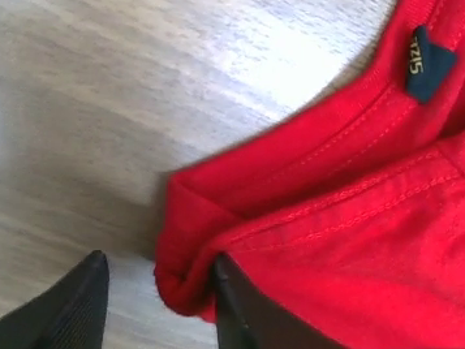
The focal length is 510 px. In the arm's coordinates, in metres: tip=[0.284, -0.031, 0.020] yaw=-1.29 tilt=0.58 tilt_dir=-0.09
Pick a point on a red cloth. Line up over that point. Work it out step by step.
Red cloth: pixel (412, 225)
Where the gripper would land: (154, 257)
Gap right in the image ≈ 0.078 m
Gap up in the image ≈ 0.007 m
Image right, in the arm's axes = (cos(yaw), sin(yaw)) = (cos(-1.29), sin(-1.29)) = (0.277, -0.961)
Image up, in the arm's axes = (-sin(yaw), cos(yaw)) = (0.961, 0.277)
Move = gap right × image right + gap up × image up = 0.078 × (0.277, -0.961) + 0.007 × (0.961, 0.277) = (0.028, -0.073) m
Target = tip + move = (0.284, -0.031) + (0.028, -0.073) = (0.312, -0.104) m
Distance to move = √(0.028² + (-0.073)²) = 0.078 m
Already lined up (within 0.02 m)? 0.078 ≥ 0.02, so no
